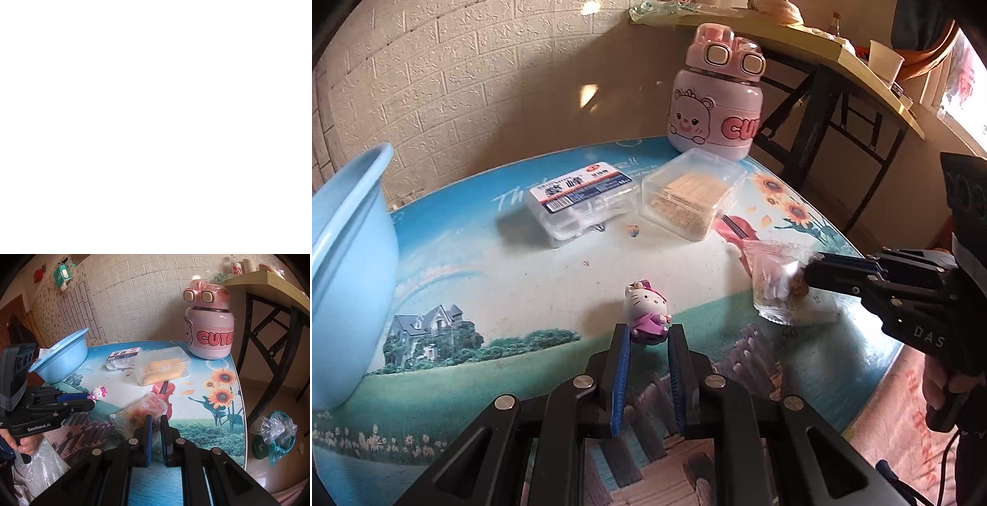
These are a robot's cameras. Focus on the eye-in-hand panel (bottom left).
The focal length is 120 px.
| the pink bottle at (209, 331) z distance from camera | 17.3 cm |
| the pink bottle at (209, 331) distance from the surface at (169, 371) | 10.2 cm |
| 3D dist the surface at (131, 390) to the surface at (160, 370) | 5.7 cm |
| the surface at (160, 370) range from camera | 17.9 cm |
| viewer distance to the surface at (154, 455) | 11.2 cm |
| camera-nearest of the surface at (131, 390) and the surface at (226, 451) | the surface at (226, 451) |
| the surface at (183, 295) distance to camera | 16.1 cm |
